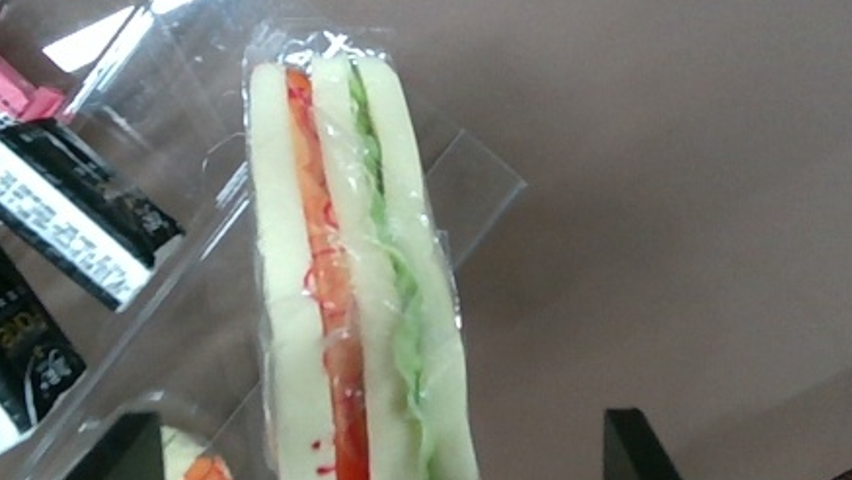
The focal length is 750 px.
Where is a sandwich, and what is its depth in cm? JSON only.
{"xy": [365, 391], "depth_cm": 18.4}
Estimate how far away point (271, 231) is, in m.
0.207
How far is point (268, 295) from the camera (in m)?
0.195
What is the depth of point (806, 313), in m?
0.448
